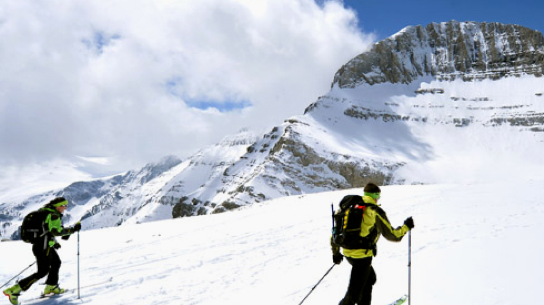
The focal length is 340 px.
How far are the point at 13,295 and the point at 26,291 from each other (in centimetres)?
132

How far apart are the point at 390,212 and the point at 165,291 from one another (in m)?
13.6

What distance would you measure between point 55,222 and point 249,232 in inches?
369

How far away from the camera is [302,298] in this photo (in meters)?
7.40

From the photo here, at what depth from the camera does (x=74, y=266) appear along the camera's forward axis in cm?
1196

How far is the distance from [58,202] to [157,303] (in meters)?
3.95

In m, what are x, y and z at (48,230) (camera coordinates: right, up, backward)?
(-5.81, -2.05, -8.49)

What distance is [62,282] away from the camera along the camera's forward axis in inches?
397

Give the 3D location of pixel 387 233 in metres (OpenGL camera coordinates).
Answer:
(1.79, -1.27, -5.31)

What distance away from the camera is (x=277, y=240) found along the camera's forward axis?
1404 centimetres

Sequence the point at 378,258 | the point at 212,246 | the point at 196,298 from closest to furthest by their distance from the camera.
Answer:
the point at 196,298
the point at 378,258
the point at 212,246

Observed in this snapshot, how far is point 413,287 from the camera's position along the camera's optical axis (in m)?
7.26

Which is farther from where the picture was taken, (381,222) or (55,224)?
(55,224)

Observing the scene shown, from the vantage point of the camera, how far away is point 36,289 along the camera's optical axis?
9216 millimetres

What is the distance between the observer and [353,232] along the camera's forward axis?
537 cm

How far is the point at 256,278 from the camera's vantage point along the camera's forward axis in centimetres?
917

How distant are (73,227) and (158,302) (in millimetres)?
3511

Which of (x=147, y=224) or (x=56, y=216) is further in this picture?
(x=147, y=224)

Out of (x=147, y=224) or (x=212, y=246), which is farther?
(x=147, y=224)

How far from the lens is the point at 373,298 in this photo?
706 centimetres

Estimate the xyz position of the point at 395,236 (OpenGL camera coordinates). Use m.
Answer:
(1.92, -1.33, -5.37)

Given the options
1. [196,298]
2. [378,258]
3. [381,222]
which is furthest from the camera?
[378,258]

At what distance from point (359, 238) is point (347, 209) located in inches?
19.1
